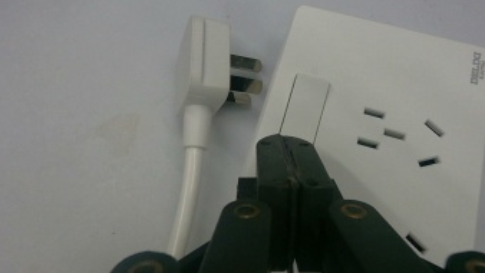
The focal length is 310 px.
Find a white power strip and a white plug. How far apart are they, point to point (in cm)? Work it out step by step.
White power strip: at (379, 92), depth ~ 12.3 cm
White plug: at (207, 88), depth ~ 11.8 cm
Difference in the image plane ~ 6.7 cm
Depth difference = 12.3 - 11.8 = 0.5 cm
Total distance = sqrt(difference in the image plane**2 + depth difference**2) = sqrt(6.7**2 + 0.5**2) = 6.7 cm
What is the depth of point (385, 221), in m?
0.067
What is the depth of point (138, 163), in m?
0.145
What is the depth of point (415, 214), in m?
0.111
